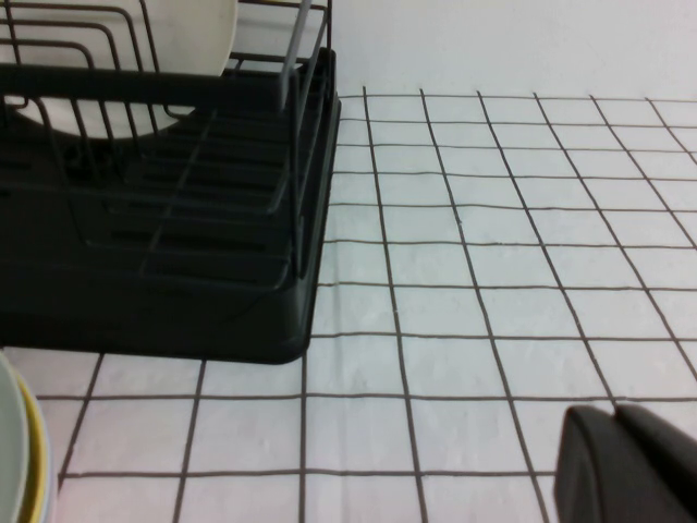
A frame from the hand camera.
- range to the surface at x=431, y=97: 59.1 centimetres
- depth of the surface at x=548, y=161: 52.0 centimetres
- the surface at x=424, y=215 observed depth: 45.5 centimetres
